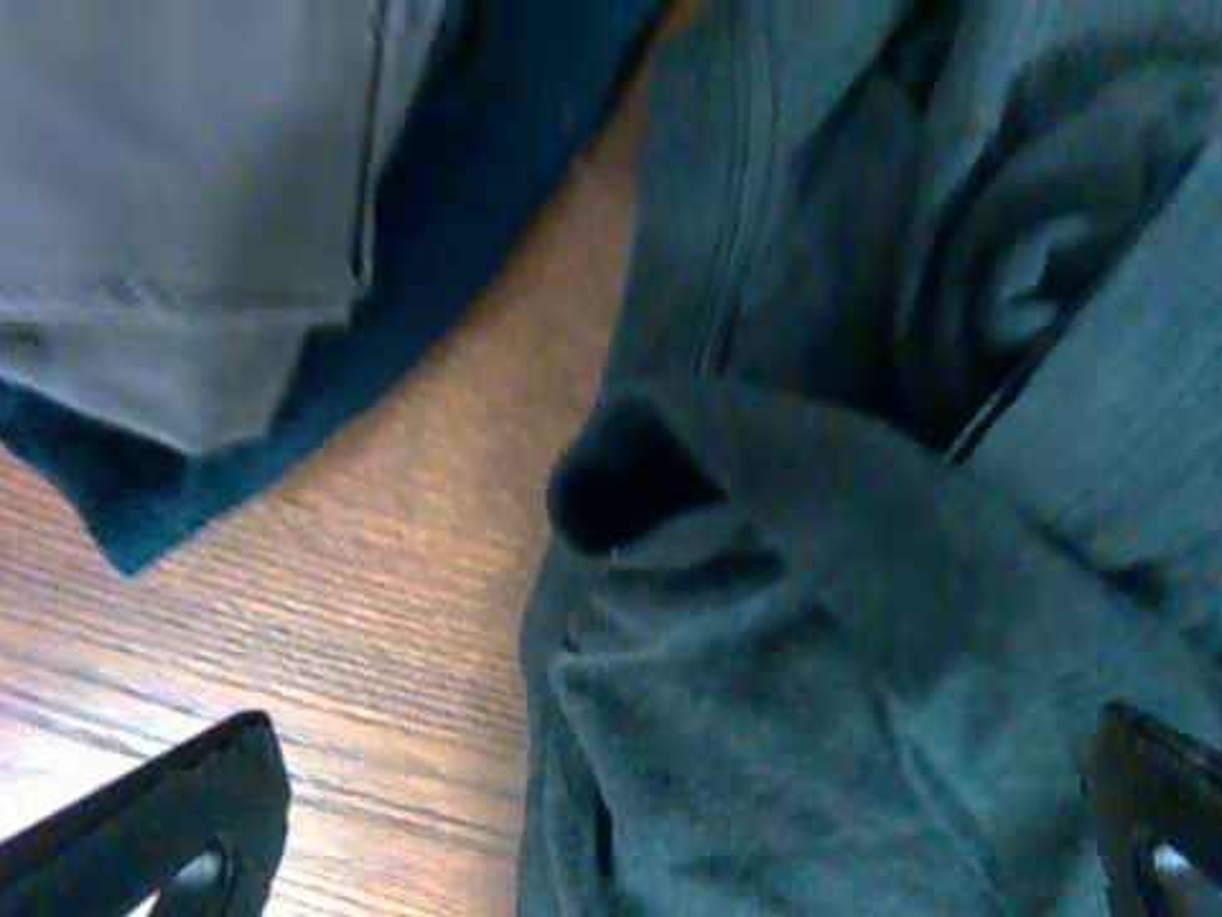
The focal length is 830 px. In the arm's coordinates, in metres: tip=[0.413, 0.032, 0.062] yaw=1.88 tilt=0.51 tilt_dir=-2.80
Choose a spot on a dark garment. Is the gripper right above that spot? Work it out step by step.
Dark garment: at (1037, 454)
Where the gripper would land: (690, 676)
Error right in the image ≈ 0.054 m
Error up in the image ≈ 0.036 m
Image right, in the arm's axes = (cos(yaw), sin(yaw)) = (cos(1.88), sin(1.88)) = (-0.304, 0.953)
Image up, in the arm's axes = (-sin(yaw), cos(yaw)) = (-0.953, -0.304)
Move = error right × image right + error up × image up = 0.054 × (-0.304, 0.953) + 0.036 × (-0.953, -0.304) = (-0.051, 0.041) m
New position = tip + move = (0.413, 0.032) + (-0.051, 0.041) = (0.362, 0.073) m
Length of the move = √((-0.051)² + 0.041²) = 0.065 m
Lined up (within 0.02 m)? 0.065 ≥ 0.02, so no
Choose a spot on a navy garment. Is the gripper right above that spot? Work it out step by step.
Navy garment: at (518, 98)
Where the gripper would land: (690, 676)
Error right in the image ≈ -0.034 m
Error up in the image ≈ 0.104 m
Image right, in the arm's axes = (cos(yaw), sin(yaw)) = (cos(1.88), sin(1.88)) = (-0.304, 0.953)
Image up, in the arm's axes = (-sin(yaw), cos(yaw)) = (-0.953, -0.304)
Move = error right × image right + error up × image up = -0.034 × (-0.304, 0.953) + 0.104 × (-0.953, -0.304) = (-0.089, -0.064) m
New position = tip + move = (0.413, 0.032) + (-0.089, -0.064) = (0.324, -0.032) m
Length of the move = √((-0.089)² + (-0.064)²) = 0.110 m
Lined up (within 0.02 m)? 0.110 ≥ 0.02, so no
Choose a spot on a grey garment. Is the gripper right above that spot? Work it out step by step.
Grey garment: at (138, 149)
Where the gripper would land: (690, 676)
Error right in the image ≈ -0.059 m
Error up in the image ≈ 0.066 m
Image right, in the arm's axes = (cos(yaw), sin(yaw)) = (cos(1.88), sin(1.88)) = (-0.304, 0.953)
Image up, in the arm's axes = (-sin(yaw), cos(yaw)) = (-0.953, -0.304)
Move = error right × image right + error up × image up = -0.059 × (-0.304, 0.953) + 0.066 × (-0.953, -0.304) = (-0.045, -0.076) m
New position = tip + move = (0.413, 0.032) + (-0.045, -0.076) = (0.368, -0.044) m
Length of the move = √((-0.045)² + (-0.076)²) = 0.088 m
Lined up (within 0.02 m)? 0.088 ≥ 0.02, so no
